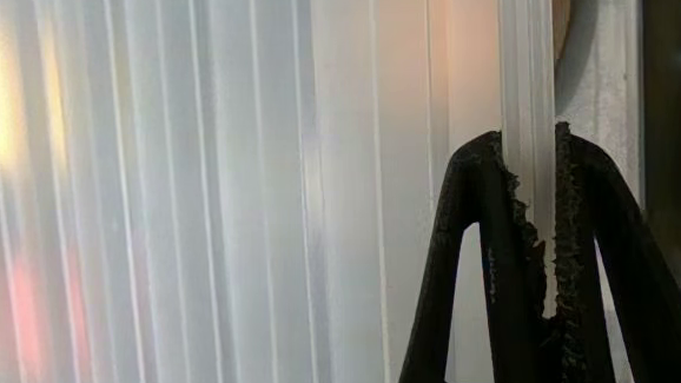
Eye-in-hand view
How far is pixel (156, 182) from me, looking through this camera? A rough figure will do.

9 in, roughly.

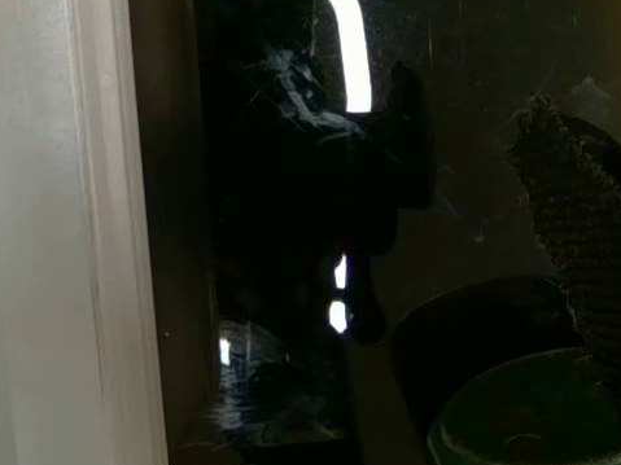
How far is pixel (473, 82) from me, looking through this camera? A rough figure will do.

7 in, roughly.

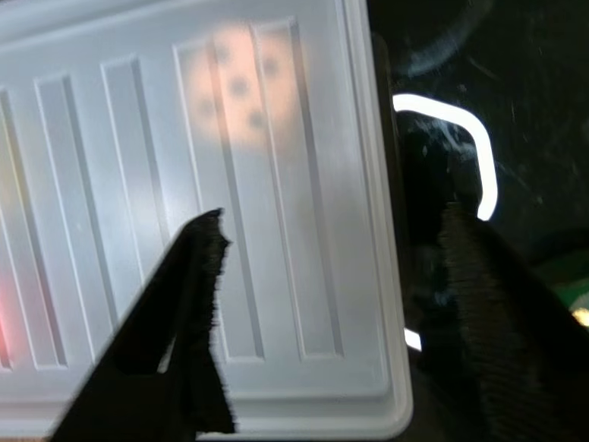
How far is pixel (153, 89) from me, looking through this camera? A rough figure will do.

8 in, roughly.

